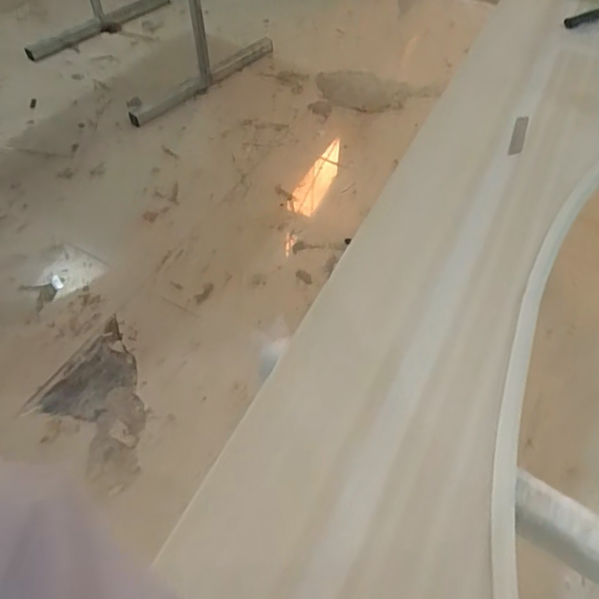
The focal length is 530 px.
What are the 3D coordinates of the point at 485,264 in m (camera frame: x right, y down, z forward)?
(0.234, -0.045, 0.657)

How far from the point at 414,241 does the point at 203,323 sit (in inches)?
41.45

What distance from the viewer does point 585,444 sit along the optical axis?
139.8cm

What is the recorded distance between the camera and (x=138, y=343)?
1.539 meters

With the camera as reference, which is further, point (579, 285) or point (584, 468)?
point (579, 285)

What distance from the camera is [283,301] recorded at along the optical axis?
1.668m

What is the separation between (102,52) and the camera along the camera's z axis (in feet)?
8.130

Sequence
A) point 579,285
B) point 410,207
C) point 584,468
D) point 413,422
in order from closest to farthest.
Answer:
point 413,422 → point 410,207 → point 584,468 → point 579,285

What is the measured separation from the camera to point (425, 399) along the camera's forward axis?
55.3cm

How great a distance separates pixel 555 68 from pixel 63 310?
1.440 metres

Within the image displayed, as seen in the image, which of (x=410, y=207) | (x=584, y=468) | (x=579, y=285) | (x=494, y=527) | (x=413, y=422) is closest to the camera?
(x=494, y=527)

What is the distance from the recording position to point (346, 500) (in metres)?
0.494

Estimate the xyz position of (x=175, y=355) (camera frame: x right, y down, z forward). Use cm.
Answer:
(-35.2, 15.4, 153.3)

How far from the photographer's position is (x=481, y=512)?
1.604 feet

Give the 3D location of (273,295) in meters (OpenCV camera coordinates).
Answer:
(-0.084, -0.016, 1.693)

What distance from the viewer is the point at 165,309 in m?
1.632

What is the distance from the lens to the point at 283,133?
2.166 m

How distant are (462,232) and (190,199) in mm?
1433

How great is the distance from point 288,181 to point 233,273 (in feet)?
1.500

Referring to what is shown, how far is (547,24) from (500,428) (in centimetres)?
87.4

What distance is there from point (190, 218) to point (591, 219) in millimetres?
1411

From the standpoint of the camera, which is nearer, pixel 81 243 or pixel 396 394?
pixel 396 394

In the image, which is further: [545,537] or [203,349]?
[203,349]
